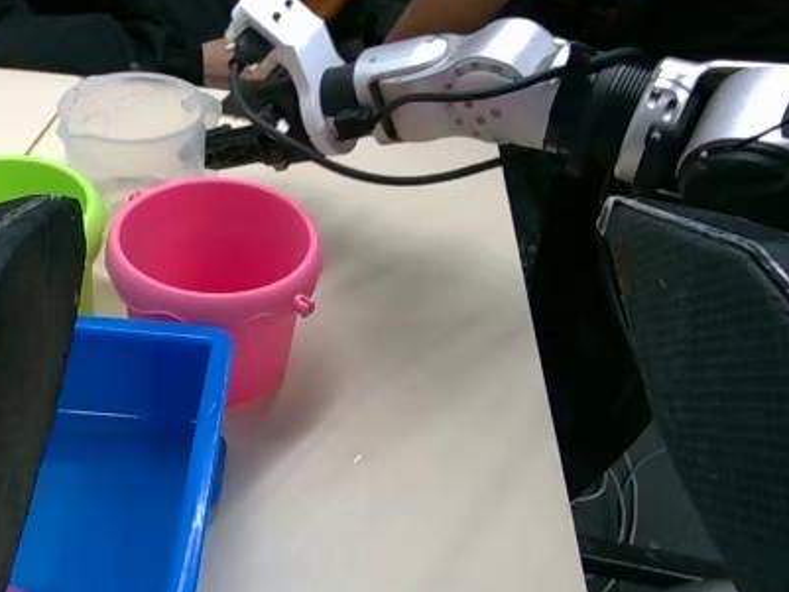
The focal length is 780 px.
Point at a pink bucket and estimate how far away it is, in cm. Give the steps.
Pixel: (205, 252)
Endpoints: (140, 195), (293, 330)
Apparent size = √((293 - 140)² + (330 - 195)²) = 204 px
Real size ≈ 11.0 cm
Depth = focal length · real size / apparent size = 780 · 11.0 / 204 = 42.1 cm
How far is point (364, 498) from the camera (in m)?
0.370
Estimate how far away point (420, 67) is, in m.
0.435
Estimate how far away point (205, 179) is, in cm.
43.6
